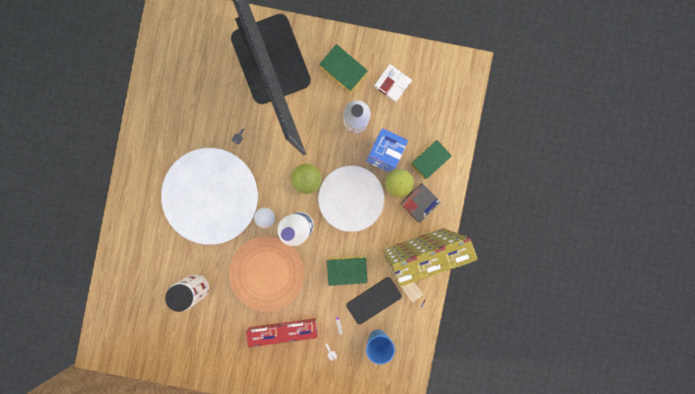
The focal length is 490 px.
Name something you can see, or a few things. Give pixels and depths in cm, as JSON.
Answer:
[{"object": "jar", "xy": [187, 293], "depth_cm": 121.7}, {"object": "box", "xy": [392, 83], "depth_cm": 133.9}, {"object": "bottle", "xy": [295, 228], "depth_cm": 111.4}]

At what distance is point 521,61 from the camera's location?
210.6 cm

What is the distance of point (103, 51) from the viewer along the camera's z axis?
2099 millimetres

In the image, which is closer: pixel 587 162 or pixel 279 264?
pixel 279 264

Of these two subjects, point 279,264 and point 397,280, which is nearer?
point 397,280

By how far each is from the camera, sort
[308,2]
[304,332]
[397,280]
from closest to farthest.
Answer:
[397,280]
[304,332]
[308,2]

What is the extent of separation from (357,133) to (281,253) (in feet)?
1.303

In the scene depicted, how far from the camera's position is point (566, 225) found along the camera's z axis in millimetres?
2111

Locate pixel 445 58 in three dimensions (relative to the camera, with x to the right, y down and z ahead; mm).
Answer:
(275, -388, 1365)

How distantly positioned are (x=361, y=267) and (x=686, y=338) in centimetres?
169.1

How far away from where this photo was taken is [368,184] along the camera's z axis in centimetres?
135.8

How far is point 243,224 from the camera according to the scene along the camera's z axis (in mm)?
1352

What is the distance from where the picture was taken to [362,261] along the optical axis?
1335 millimetres

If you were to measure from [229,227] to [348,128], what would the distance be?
43.0 centimetres

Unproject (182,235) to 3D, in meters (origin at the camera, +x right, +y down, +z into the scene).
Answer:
(-0.459, 0.106, 1.350)

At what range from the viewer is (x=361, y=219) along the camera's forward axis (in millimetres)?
1358

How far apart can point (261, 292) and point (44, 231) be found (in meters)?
1.306

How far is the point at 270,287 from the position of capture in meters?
1.364
